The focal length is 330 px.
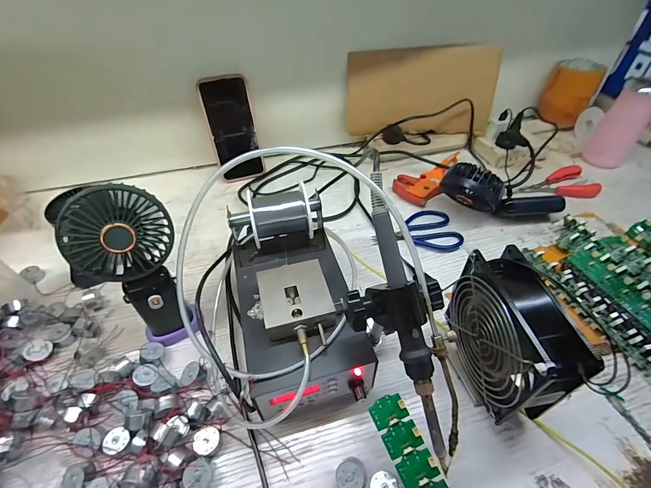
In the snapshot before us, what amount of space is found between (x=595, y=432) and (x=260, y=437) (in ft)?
1.018

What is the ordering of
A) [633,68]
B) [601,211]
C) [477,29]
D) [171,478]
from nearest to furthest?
[171,478]
[601,211]
[477,29]
[633,68]

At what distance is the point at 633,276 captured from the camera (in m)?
0.386

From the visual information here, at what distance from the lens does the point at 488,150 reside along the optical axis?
611 mm

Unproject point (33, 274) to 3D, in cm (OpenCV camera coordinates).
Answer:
(-39.2, 4.0, 44.0)

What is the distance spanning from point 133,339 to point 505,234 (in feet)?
1.688

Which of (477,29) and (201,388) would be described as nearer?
(201,388)

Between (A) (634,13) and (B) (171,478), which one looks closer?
(B) (171,478)

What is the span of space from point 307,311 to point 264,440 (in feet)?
0.423

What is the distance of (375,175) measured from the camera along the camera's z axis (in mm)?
240

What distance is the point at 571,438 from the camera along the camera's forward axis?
0.296 m

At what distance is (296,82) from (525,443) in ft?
2.096

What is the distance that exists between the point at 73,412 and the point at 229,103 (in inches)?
25.26

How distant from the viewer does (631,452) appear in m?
0.294

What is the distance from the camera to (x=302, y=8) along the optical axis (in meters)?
0.582

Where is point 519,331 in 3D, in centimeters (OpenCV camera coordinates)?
(14.3, 6.5, 24.3)

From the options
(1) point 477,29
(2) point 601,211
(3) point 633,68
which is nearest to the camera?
(2) point 601,211

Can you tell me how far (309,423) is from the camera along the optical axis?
31.4 centimetres

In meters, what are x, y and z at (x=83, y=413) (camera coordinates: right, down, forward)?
(-0.227, 0.159, 0.308)

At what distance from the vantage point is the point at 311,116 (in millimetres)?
656

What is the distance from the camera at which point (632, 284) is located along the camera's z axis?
1.242 feet

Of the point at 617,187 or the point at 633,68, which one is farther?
the point at 633,68

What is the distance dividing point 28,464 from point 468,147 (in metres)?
0.750
